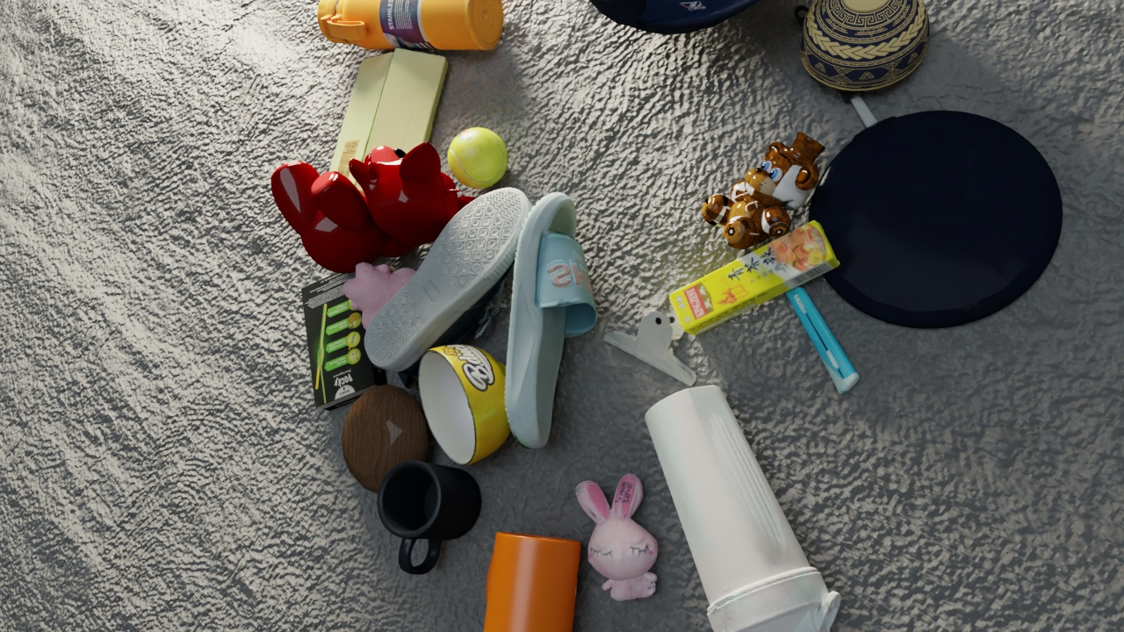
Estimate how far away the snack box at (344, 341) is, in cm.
91.2
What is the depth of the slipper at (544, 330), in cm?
76.8
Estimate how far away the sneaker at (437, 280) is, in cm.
82.5
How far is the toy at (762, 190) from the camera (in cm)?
73.0
